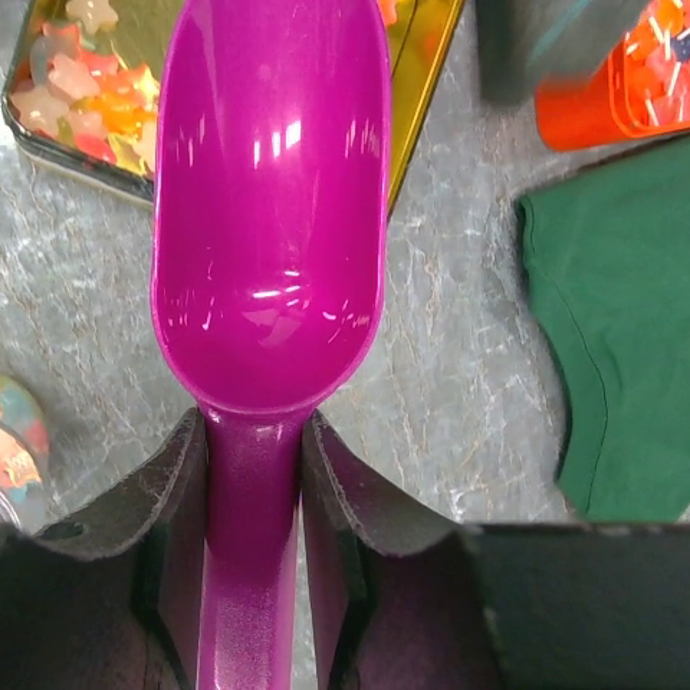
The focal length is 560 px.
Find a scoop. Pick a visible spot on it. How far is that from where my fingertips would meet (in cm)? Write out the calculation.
Where the fingertips would meet: pixel (256, 425), depth ≈ 14.9 cm
Scoop: pixel (273, 130), depth ≈ 14.3 cm
Forward = object depth - fingertip depth = 14.3 - 14.9 = -0.6 cm
Right of the fingertips ≈ 0.5 cm
Down from the fingertips ≈ -7.6 cm
Straight-line distance = √(forward² + right² + down²) = √((-0.6)² + 0.5² + (-7.6)²) = 7.6 cm
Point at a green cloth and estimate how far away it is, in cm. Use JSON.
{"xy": [626, 240], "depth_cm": 36.6}
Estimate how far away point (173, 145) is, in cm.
14.2
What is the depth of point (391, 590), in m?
0.046
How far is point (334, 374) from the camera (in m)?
0.132
